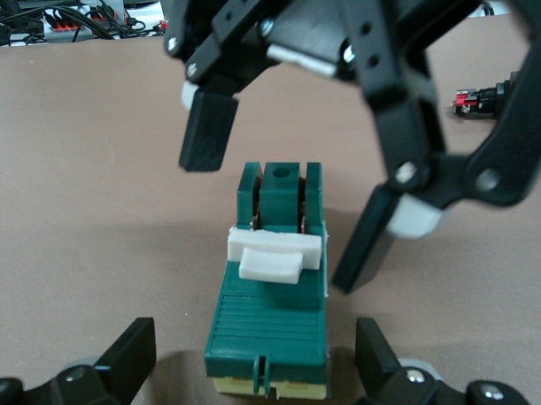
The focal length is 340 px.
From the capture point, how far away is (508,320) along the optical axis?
0.510ft

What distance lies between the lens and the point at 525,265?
17.9 centimetres

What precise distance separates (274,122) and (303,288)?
0.226 m

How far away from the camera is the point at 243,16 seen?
5.10 inches

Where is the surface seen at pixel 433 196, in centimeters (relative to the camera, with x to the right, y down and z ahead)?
(4.8, -0.2, 10.1)

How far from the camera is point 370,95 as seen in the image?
0.100 m

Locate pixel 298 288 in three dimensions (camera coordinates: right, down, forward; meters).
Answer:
(0.011, 0.035, 0.138)

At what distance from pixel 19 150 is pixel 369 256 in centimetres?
34.4

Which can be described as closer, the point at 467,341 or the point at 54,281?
the point at 467,341

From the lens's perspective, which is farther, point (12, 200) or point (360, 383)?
point (12, 200)

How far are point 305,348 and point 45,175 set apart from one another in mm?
267

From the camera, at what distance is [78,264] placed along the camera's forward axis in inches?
7.97

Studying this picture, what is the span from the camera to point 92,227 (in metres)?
0.228

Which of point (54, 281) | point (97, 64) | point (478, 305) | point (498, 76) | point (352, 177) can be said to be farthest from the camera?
point (97, 64)

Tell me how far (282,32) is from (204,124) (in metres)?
0.056

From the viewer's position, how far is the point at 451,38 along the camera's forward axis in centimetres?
51.8

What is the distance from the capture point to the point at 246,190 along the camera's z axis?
6.31 inches

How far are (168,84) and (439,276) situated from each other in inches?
15.26

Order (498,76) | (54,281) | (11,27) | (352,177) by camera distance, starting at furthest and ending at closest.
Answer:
(11,27) > (498,76) > (352,177) > (54,281)

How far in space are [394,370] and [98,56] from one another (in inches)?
25.06

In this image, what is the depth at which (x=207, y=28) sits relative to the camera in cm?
15.7

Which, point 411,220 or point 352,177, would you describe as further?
point 352,177

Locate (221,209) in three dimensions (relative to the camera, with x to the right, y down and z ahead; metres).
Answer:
(-0.033, 0.005, 0.234)
